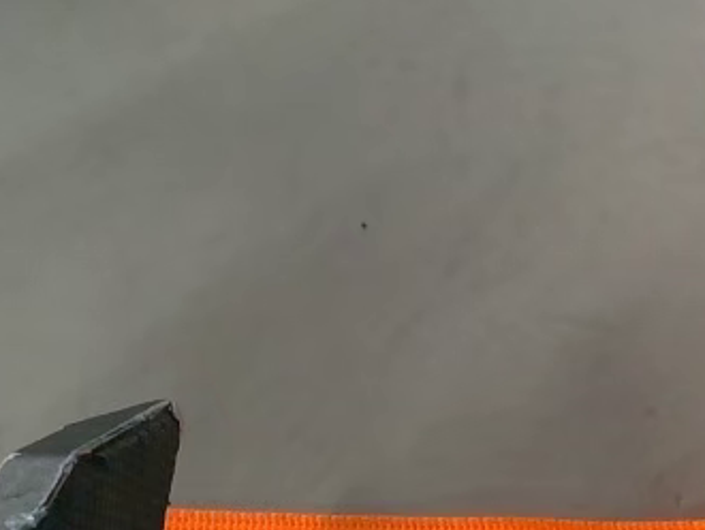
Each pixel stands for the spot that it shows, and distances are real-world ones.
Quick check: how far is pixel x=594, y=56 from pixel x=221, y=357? 9.7 cm
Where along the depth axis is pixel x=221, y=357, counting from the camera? 13.4 cm
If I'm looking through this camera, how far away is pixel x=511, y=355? 13.6 cm
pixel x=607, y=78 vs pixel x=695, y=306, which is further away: Pixel x=607, y=78
